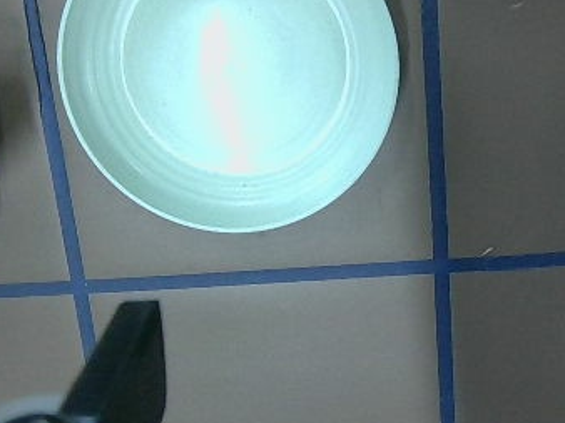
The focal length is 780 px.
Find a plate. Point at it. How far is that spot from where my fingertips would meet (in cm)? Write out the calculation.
Where the fingertips would meet: at (397, 314), depth ~ 15.9 cm
Plate: at (229, 44), depth ~ 46.3 cm
Forward = object depth - fingertip depth = 46.3 - 15.9 = 30.4 cm
Right of the fingertips ~ -7.8 cm
Down from the fingertips ~ -8.6 cm
Distance = sqrt(forward**2 + right**2 + down**2) = sqrt(30.4**2 + (-7.8)**2 + (-8.6)**2) = 32.5 cm
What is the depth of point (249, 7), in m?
0.46
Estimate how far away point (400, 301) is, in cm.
51.1
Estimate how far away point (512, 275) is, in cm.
50.4
